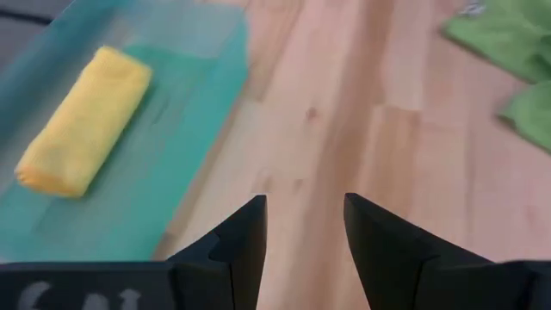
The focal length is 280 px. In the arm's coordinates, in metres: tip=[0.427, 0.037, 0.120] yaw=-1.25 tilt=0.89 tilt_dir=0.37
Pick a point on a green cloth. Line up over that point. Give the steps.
Green cloth: at (505, 34)
Spot straight below the gripper: (300, 264)
Error right in the image ≈ 0.238 m
Error up in the image ≈ 0.236 m
Image right, in the arm's axes = (cos(yaw), sin(yaw)) = (cos(-1.25), sin(-1.25)) = (0.315, -0.949)
Image up, in the arm's axes = (-sin(yaw), cos(yaw)) = (0.949, 0.315)
Move = error right × image right + error up × image up = 0.238 × (0.315, -0.949) + 0.236 × (0.949, 0.315) = (0.299, -0.152) m
Target = tip + move = (0.427, 0.037) + (0.299, -0.152) = (0.726, -0.115) m
Length of the move = √(0.299² + (-0.152)²) = 0.335 m
Lined up before the move (within 0.02 m)? 0.335 ≥ 0.02, so no
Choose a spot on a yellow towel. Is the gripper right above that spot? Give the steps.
Yellow towel: at (67, 151)
Spot straight below the gripper: (300, 264)
Error right in the image ≈ -0.191 m
Error up in the image ≈ 0.082 m
Image right, in the arm's axes = (cos(yaw), sin(yaw)) = (cos(-1.25), sin(-1.25)) = (0.315, -0.949)
Image up, in the arm's axes = (-sin(yaw), cos(yaw)) = (0.949, 0.315)
Move = error right × image right + error up × image up = -0.191 × (0.315, -0.949) + 0.082 × (0.949, 0.315) = (0.018, 0.207) m
Target = tip + move = (0.427, 0.037) + (0.018, 0.207) = (0.445, 0.244) m
Length of the move = √(0.018² + 0.207²) = 0.208 m
Lined up (within 0.02 m)? 0.208 ≥ 0.02, so no
